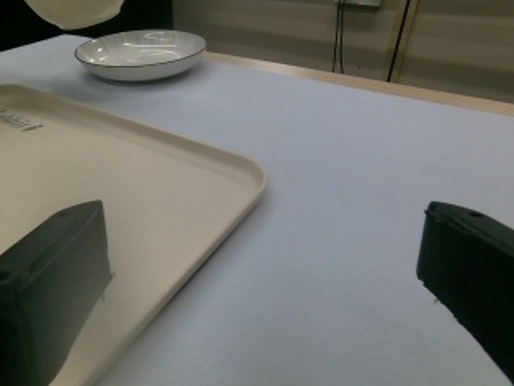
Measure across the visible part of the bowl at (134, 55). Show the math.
True size: about 17.5 cm
Edge pixels: (76, 56), (201, 56)
Size in the image = 201 - 76 = 125 px
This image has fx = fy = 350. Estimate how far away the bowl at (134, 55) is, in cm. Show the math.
Depth = focal length * true size / size in the image = 350 * 17.5 / 125 = 49.0 cm
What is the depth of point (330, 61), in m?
1.41
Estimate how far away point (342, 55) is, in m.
1.38
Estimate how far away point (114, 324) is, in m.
0.18
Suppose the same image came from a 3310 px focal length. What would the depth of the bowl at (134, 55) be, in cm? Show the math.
Depth = focal length * true size / size in the image = 3310 * 17.5 / 125 = 463.4 cm
